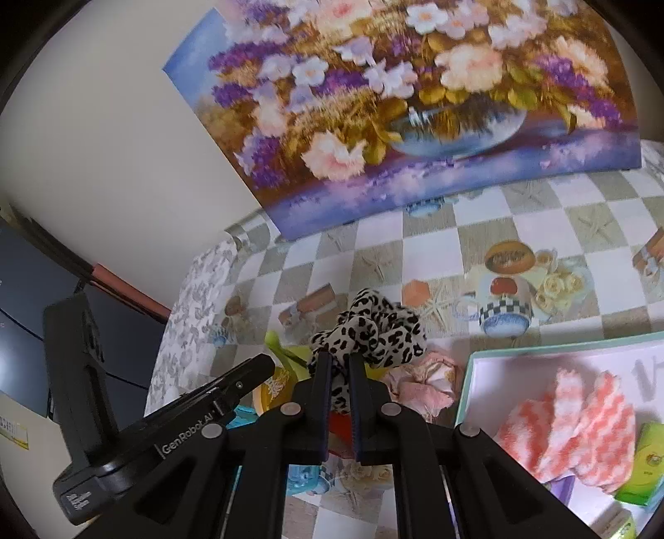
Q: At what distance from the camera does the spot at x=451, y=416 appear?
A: about 7 in
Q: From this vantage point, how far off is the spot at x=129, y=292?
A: about 47 in
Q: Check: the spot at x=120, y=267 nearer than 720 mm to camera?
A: no
